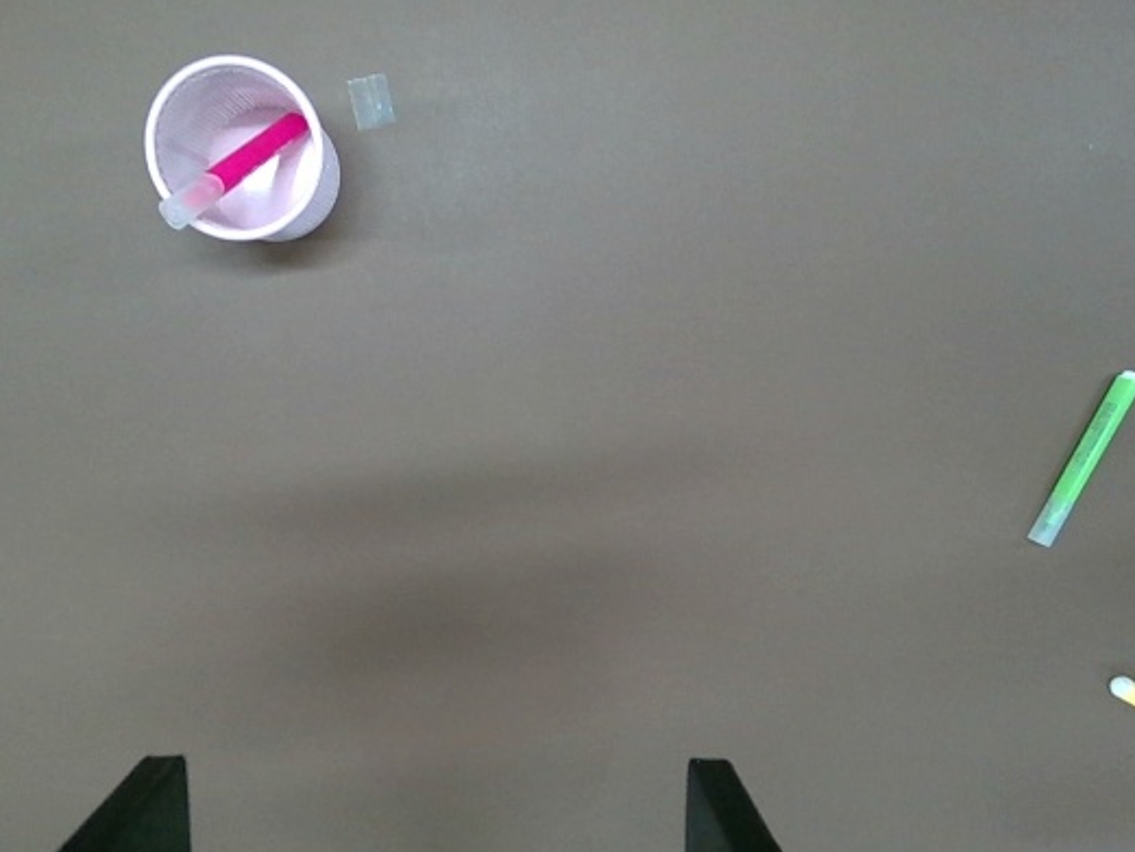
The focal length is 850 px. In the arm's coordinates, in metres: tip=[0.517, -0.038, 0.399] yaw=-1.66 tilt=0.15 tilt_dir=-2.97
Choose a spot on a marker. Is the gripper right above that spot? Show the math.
Marker: at (253, 151)
Going straight down, the gripper lands at: (455, 414)
Offset right in the image ≈ -0.108 m
Offset up in the image ≈ 0.160 m
Image right, in the arm's axes = (cos(yaw), sin(yaw)) = (cos(-1.66), sin(-1.66)) = (-0.089, -0.996)
Image up, in the arm's axes = (-sin(yaw), cos(yaw)) = (0.996, -0.089)
Move = offset right × image right + offset up × image up = -0.108 × (-0.089, -0.996) + 0.160 × (0.996, -0.089) = (0.169, 0.093) m
New position = tip + move = (0.517, -0.038) + (0.169, 0.093) = (0.686, 0.055) m
Length of the move = √(0.169² + 0.093²) = 0.193 m
Lined up (within 0.02 m)? 0.193 ≥ 0.02, so no
